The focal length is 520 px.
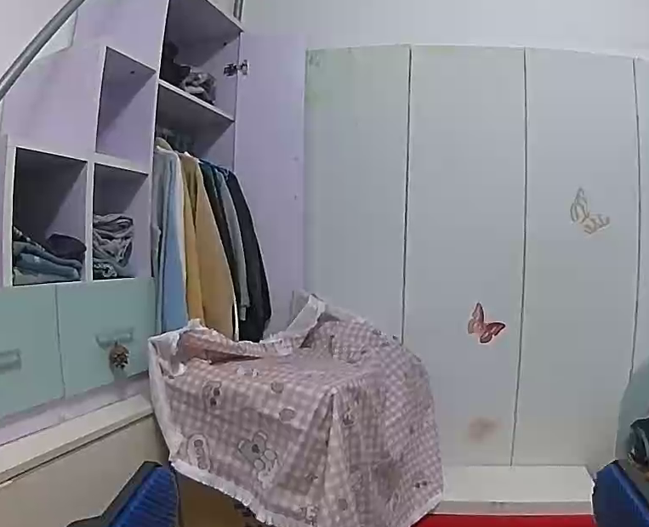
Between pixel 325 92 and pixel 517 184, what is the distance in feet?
2.50

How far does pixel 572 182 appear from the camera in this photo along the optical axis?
5.321ft

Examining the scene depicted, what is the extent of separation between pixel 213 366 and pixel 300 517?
424 millimetres

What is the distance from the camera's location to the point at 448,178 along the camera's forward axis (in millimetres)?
1743

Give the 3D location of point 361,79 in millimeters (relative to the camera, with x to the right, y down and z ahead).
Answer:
(119, -672, 1836)

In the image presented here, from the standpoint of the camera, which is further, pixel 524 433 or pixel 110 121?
pixel 524 433

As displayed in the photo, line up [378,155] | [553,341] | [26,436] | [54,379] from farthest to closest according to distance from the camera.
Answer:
[378,155] → [553,341] → [54,379] → [26,436]

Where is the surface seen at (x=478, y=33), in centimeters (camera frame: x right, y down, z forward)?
(53.1, -85.0, 173.2)

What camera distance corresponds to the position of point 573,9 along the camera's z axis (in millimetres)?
1631

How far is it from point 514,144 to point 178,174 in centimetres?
108.6

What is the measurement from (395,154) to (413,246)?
33.1 centimetres

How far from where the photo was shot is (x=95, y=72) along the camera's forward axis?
1156 millimetres

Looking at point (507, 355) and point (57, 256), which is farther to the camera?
point (507, 355)

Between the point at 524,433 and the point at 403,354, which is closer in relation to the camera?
the point at 403,354

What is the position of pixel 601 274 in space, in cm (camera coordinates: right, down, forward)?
(92.1, 2.0, 158.9)

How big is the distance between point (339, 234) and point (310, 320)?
1.093 feet

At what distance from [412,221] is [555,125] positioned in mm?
603

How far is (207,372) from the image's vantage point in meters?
1.19

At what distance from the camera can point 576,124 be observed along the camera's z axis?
1.62m

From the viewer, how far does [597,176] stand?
1.59 m

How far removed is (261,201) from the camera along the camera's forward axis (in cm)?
184.1

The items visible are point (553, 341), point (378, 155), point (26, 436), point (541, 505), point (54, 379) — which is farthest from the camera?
point (378, 155)

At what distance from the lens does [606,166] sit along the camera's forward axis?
5.201ft
